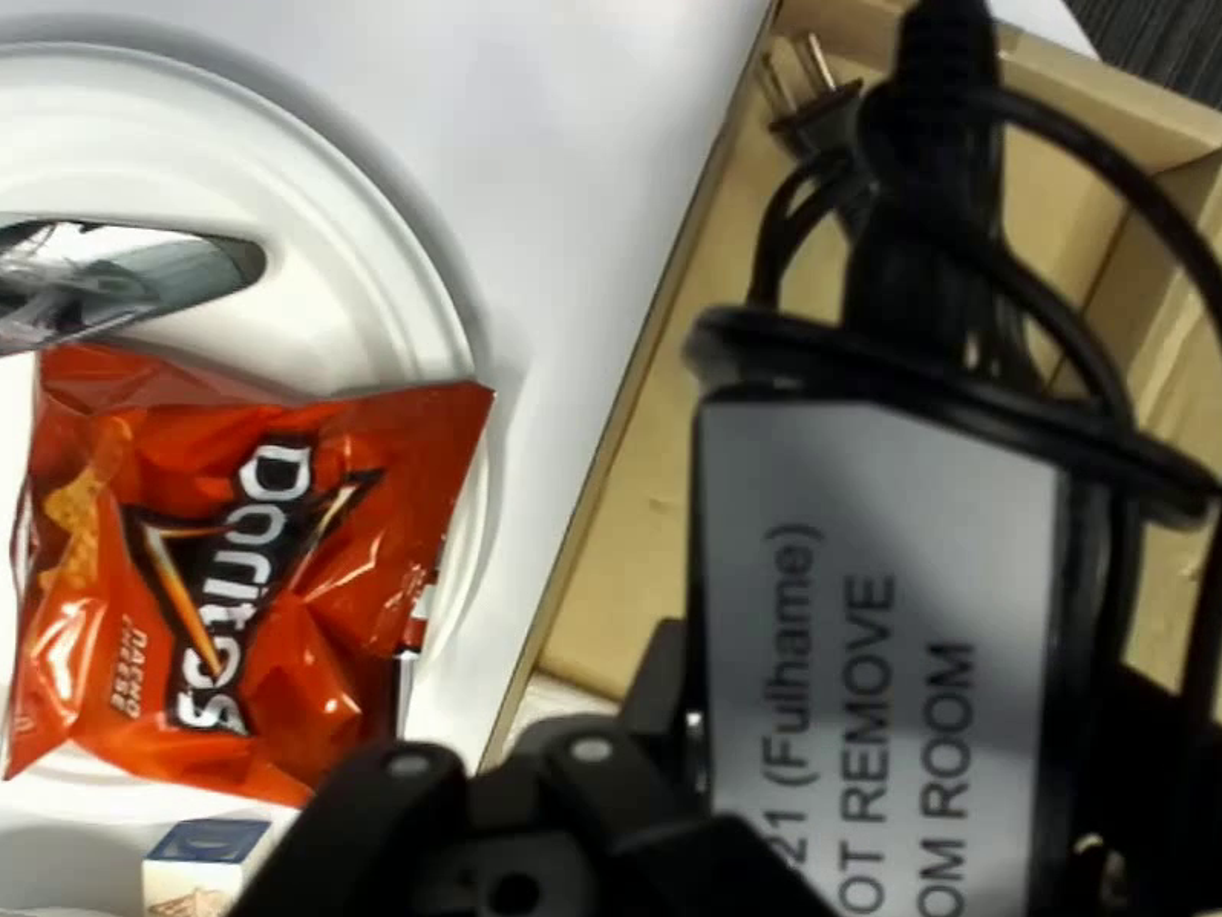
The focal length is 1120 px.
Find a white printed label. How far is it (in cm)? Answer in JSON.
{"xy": [876, 548], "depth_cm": 13.0}
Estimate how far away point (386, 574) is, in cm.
30.9
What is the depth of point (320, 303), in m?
0.33
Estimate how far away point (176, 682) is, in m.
0.29
